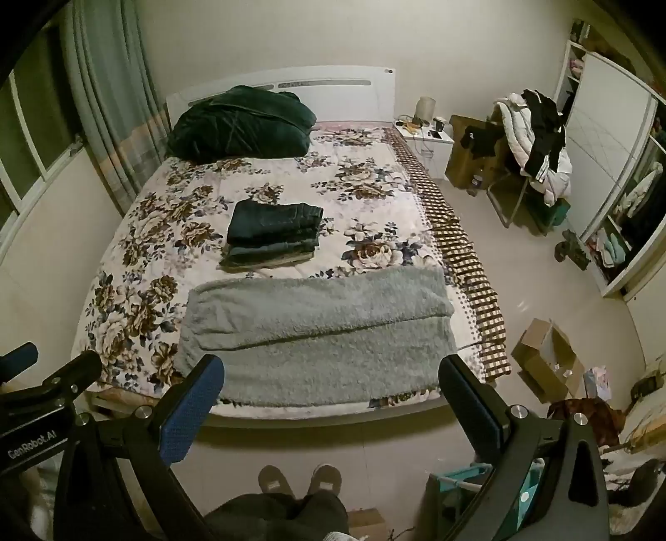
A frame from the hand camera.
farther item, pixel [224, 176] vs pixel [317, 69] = pixel [317, 69]
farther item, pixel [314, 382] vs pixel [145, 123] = pixel [145, 123]
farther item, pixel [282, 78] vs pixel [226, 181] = pixel [282, 78]
